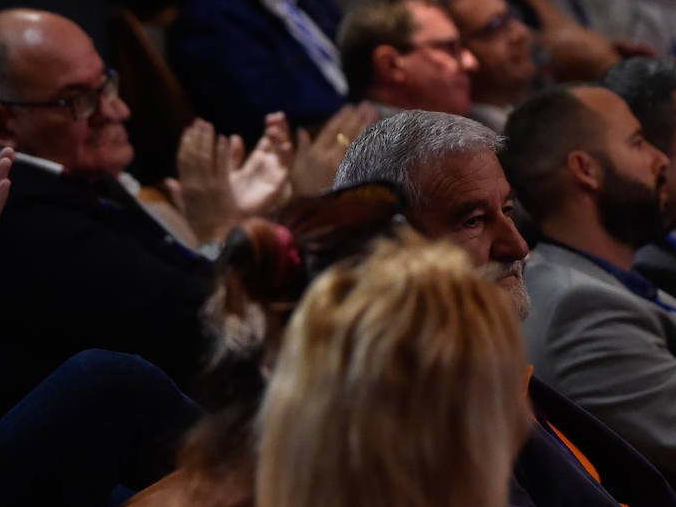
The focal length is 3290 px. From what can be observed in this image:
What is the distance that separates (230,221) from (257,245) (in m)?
4.00

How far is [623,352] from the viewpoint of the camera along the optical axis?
222 inches

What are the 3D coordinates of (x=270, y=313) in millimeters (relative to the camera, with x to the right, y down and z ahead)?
(-64, 57, 3142)

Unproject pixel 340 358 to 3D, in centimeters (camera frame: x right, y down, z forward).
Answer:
(0, 9, 287)

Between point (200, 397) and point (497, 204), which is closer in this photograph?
point (200, 397)

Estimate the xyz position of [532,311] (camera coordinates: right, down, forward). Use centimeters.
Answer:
(34, 10, 579)

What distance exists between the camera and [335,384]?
2866 millimetres

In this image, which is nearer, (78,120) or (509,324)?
(509,324)

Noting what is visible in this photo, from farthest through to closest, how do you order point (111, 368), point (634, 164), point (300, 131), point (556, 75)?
point (556, 75)
point (300, 131)
point (634, 164)
point (111, 368)

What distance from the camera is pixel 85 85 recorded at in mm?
6591

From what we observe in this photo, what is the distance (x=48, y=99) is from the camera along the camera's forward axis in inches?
256

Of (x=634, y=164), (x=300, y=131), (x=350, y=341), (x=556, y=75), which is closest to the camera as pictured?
(x=350, y=341)

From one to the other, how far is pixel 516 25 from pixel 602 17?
308cm

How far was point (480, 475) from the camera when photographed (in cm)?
289

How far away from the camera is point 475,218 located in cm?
493

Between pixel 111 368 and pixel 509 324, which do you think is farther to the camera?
pixel 111 368

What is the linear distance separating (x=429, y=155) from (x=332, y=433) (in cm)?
215

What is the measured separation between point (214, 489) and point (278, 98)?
5.75 metres

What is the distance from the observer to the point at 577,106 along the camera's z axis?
641cm

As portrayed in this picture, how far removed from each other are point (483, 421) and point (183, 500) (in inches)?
20.0

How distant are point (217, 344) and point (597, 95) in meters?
3.35

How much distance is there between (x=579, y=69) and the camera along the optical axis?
9.74 metres

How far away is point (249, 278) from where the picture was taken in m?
3.14
